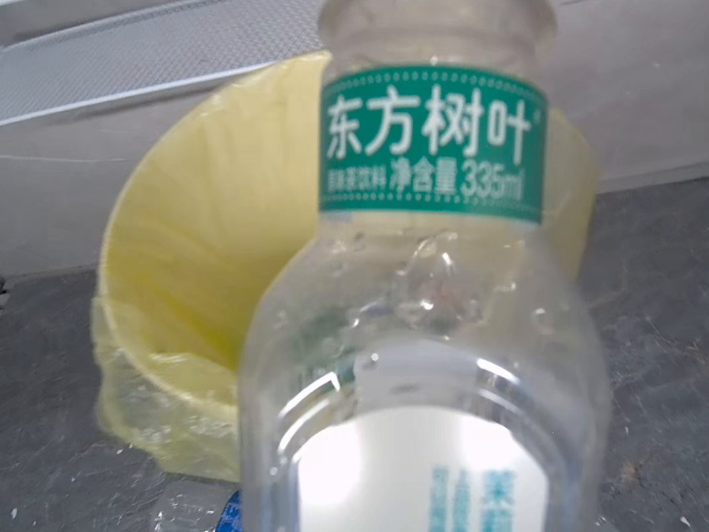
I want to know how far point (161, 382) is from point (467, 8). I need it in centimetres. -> Around 20.2 cm, point to point.
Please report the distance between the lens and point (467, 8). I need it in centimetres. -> About 6.3 cm.
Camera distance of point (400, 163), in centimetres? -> The camera is 6.3 cm from point (400, 163).
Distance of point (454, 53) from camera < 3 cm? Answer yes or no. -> No
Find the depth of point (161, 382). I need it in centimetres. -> Around 21.3 cm.
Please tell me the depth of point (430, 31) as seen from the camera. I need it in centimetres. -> About 6.3 cm.
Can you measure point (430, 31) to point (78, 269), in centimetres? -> I get 81.3 cm.
